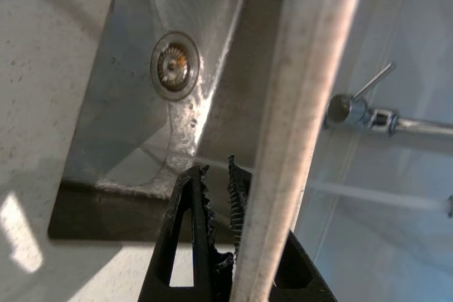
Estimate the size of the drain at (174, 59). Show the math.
Real span: about 11.8 cm
Edges: (174, 31), (174, 100)
Apparent span = 100 - 31 = 69 px
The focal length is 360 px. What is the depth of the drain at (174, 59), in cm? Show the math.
Distance from the camera = focal length * real span / apparent span = 360 * 11.8 / 69 = 61.6 cm
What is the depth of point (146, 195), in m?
0.661
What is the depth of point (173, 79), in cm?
65.0
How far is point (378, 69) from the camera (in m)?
0.620
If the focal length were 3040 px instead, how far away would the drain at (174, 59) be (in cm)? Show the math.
Distance from the camera = focal length * real span / apparent span = 3040 * 11.8 / 69 = 519.9 cm
